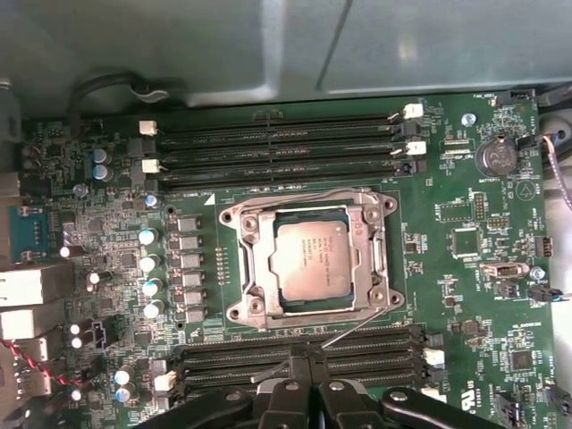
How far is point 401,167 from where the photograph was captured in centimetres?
19.8

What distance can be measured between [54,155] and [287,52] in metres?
0.15

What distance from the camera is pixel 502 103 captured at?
20.9cm

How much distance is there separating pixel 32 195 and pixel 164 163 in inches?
2.71

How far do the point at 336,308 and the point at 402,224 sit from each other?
6.3cm

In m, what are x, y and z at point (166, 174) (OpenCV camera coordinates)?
(-0.067, -0.025, 0.197)

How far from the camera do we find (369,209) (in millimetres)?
201

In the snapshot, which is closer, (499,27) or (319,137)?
(499,27)

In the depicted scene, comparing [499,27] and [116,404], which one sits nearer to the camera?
[499,27]

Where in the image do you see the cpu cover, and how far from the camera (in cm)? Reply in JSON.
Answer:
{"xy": [256, 268], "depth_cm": 19.7}

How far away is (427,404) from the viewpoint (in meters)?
0.09

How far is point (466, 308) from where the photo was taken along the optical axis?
210 mm

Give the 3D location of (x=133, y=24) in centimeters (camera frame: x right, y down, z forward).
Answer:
(-5.4, -6.9, 12.4)

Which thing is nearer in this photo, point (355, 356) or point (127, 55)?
point (127, 55)

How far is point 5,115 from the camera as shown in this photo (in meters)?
0.15

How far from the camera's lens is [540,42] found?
0.510ft

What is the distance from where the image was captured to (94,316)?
0.20 meters

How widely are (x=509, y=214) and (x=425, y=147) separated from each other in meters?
0.07
